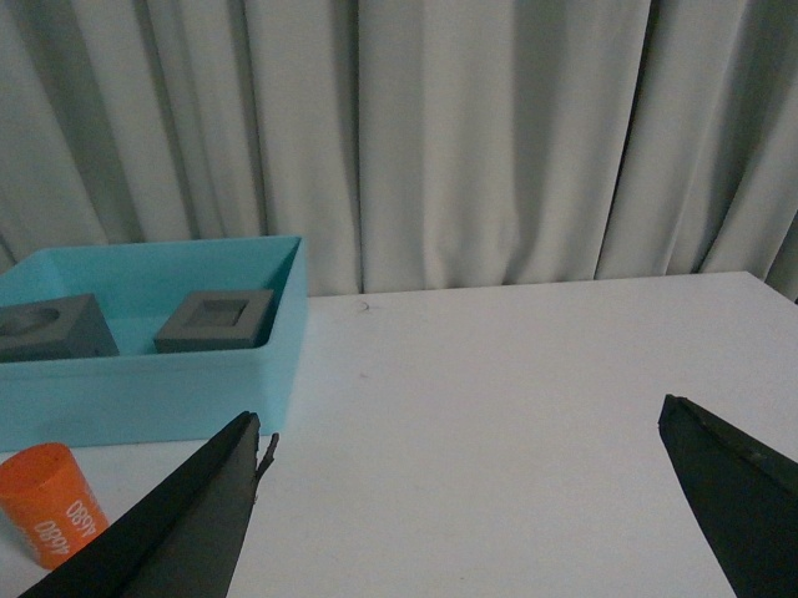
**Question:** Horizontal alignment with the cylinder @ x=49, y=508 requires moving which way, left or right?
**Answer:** I'd say left.

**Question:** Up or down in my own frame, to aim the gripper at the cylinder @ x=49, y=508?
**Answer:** Go down.

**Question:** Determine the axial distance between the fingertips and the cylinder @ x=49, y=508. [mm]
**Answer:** About 136 millimeters along the axis.

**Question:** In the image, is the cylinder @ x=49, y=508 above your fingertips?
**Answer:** No.

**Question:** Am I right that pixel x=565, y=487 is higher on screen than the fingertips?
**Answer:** No.

